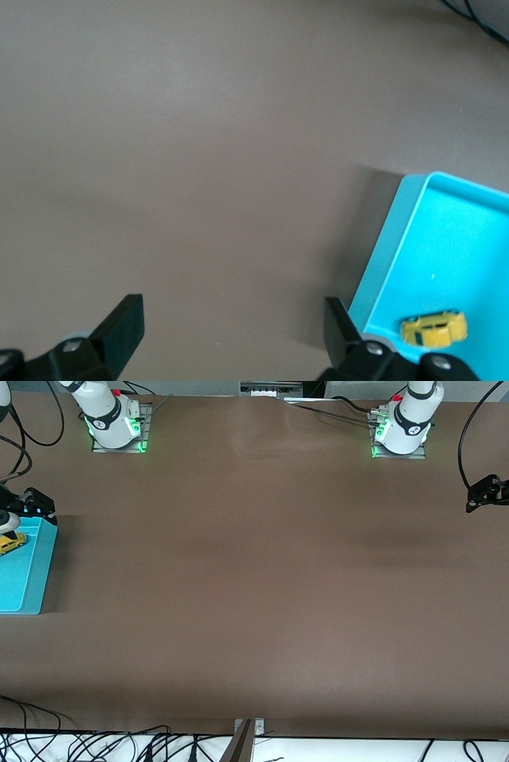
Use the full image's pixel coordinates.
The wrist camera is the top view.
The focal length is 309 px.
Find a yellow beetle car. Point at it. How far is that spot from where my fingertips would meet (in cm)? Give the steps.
Where the fingertips would meet: at (236, 304), depth ≈ 16.4 cm
Yellow beetle car: at (433, 329), depth ≈ 49.9 cm
Forward = object depth − fingertip depth = 49.9 − 16.4 = 33.5 cm
Right of the fingertips ≈ 30.0 cm
Down from the fingertips ≈ 16.6 cm
Distance = √(forward² + right² + down²) = √(33.5² + 30.0² + 16.6²) = 47.9 cm
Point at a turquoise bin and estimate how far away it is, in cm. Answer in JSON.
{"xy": [380, 262], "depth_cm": 46.0}
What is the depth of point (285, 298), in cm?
54.0
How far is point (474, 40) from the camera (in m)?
0.47
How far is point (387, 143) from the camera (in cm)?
49.9
